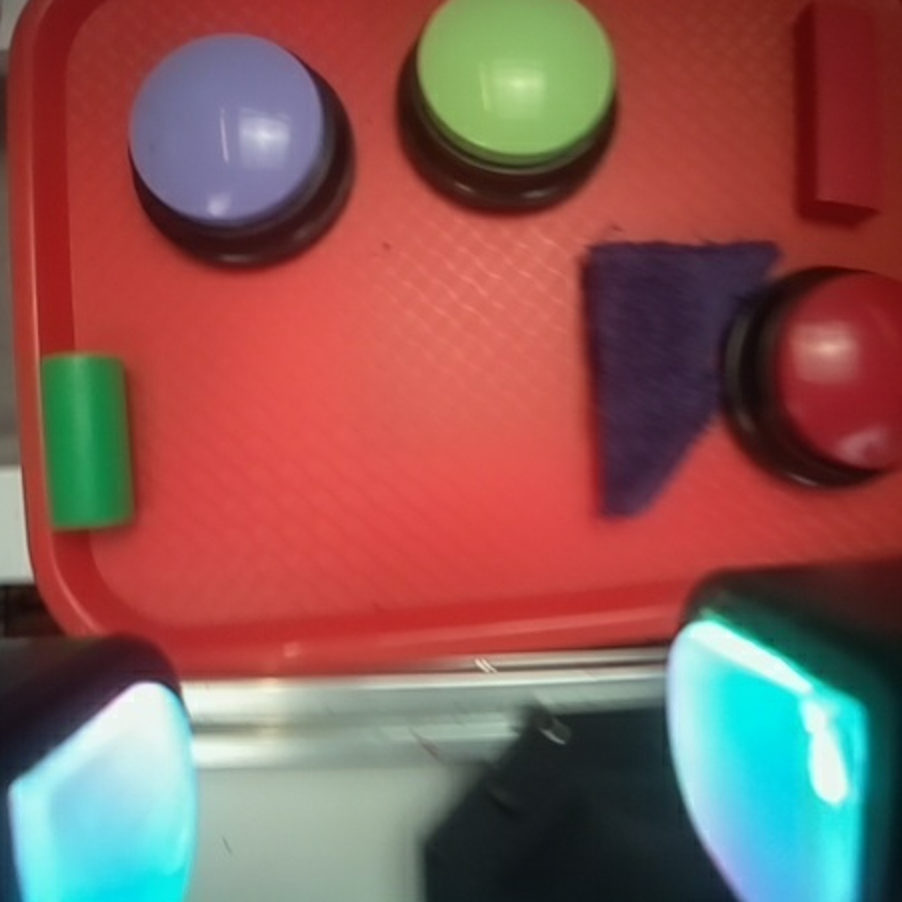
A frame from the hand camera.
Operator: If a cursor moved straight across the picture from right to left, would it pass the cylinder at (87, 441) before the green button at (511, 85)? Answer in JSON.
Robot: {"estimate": "no"}
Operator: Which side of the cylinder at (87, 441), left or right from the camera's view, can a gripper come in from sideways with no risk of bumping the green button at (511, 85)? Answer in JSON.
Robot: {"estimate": "left"}
